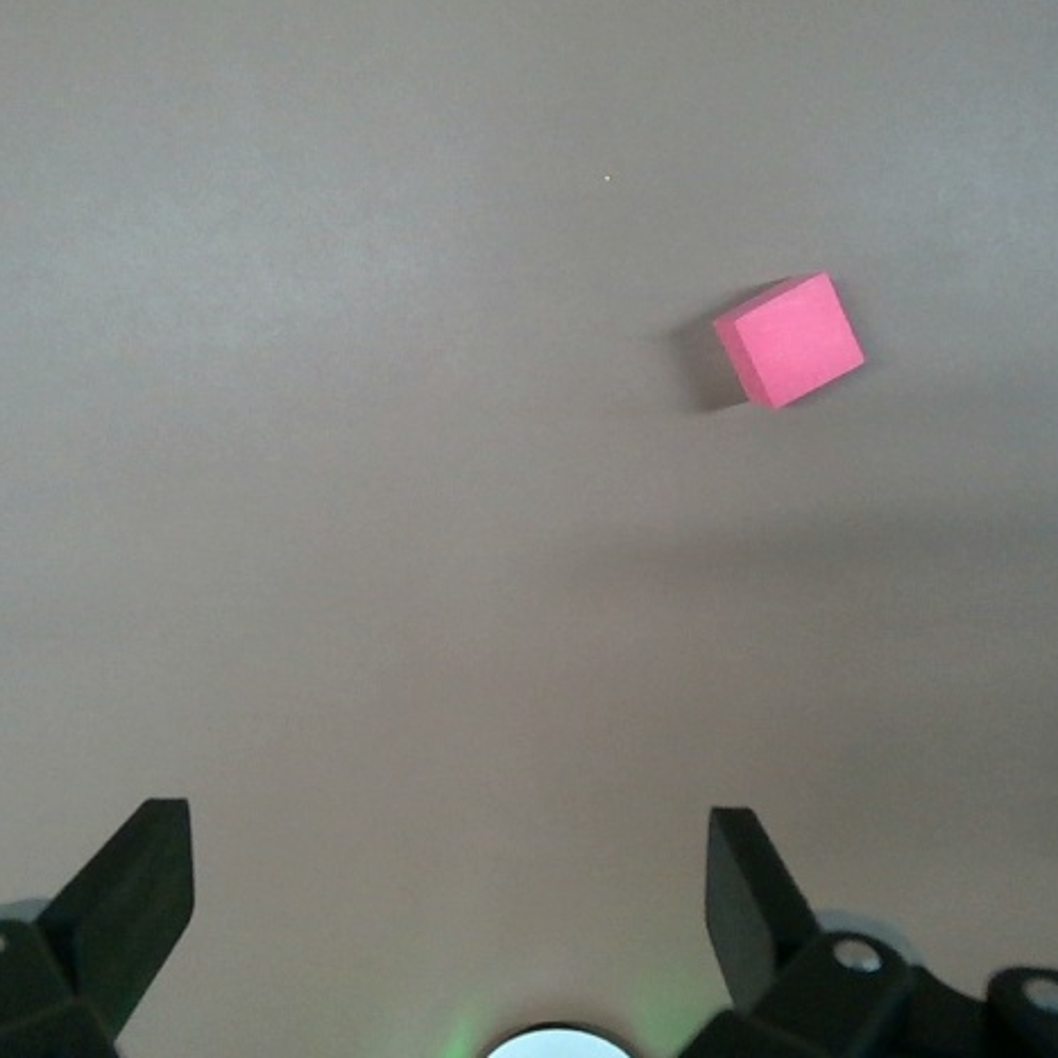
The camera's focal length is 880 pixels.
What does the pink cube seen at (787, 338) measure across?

The breadth of the pink cube seen at (787, 338) is about 6.8 cm.

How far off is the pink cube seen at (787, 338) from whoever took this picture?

The distance from the camera to the pink cube seen at (787, 338) is 51.2 cm.

